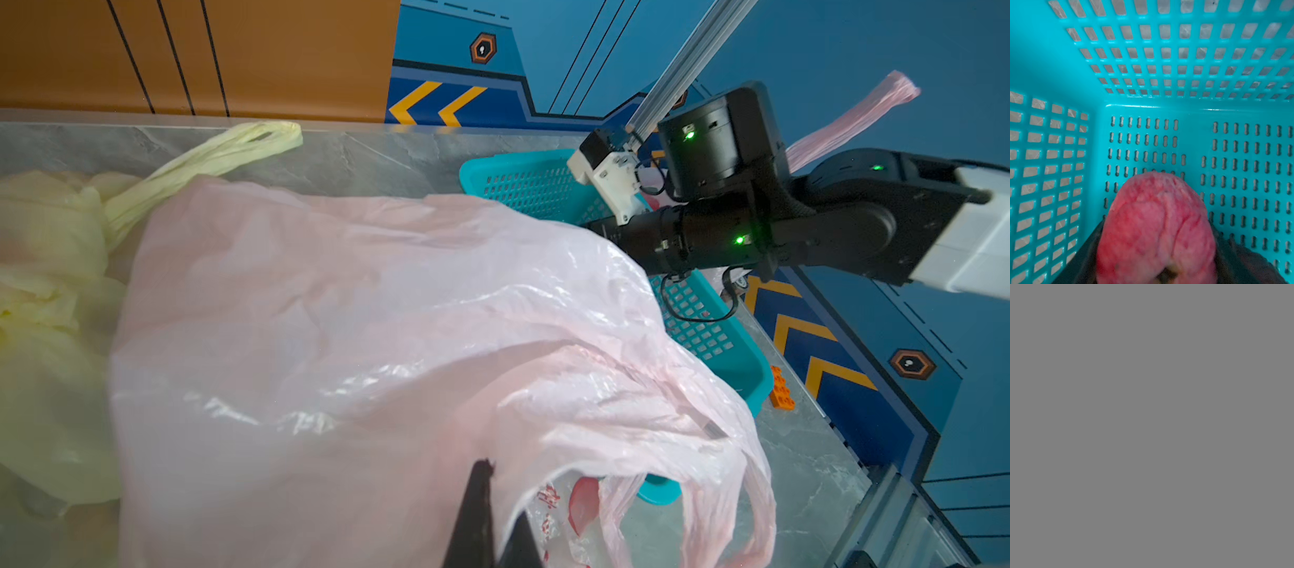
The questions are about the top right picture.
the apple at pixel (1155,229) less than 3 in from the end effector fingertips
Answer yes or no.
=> Yes
